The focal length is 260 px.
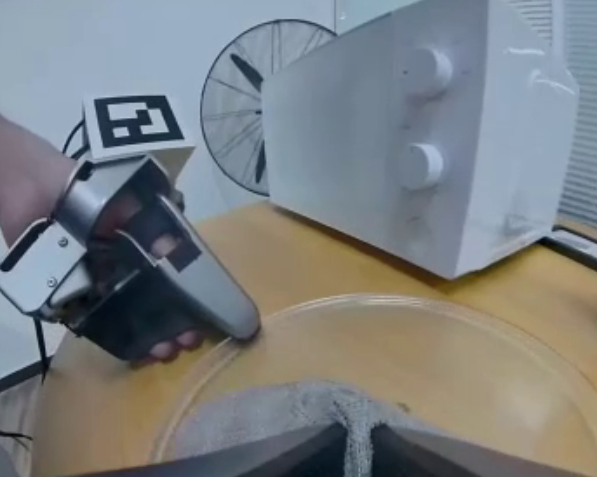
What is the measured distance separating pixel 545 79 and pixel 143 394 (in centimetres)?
43.7

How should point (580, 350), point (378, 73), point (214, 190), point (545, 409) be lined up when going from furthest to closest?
point (214, 190), point (378, 73), point (580, 350), point (545, 409)

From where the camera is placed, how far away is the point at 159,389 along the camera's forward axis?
0.154 m

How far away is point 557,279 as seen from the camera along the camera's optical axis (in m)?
0.215

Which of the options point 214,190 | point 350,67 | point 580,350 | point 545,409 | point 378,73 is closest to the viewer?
point 545,409

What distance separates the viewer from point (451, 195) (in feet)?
0.629

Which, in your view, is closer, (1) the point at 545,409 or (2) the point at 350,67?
(1) the point at 545,409

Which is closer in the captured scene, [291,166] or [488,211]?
[488,211]

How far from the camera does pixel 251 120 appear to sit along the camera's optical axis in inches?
47.11

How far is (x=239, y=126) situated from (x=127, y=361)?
119.8cm

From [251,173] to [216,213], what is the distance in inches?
12.89

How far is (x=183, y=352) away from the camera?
7.31 inches

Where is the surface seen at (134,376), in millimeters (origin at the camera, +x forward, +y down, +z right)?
(169, 94, -126)

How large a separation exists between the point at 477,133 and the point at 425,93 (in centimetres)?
5.2

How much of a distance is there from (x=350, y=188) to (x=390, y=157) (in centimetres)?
7.9

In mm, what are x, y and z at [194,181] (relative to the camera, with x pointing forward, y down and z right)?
(1364, -293, -530)

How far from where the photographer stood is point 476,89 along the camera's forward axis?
156 millimetres

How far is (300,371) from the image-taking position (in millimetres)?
151

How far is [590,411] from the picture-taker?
0.071 m

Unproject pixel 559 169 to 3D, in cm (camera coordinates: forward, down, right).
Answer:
(25.7, -11.8, 34.5)

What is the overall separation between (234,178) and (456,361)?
1278mm

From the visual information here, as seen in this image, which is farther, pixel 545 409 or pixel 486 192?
pixel 486 192

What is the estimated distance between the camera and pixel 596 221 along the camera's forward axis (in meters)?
0.454
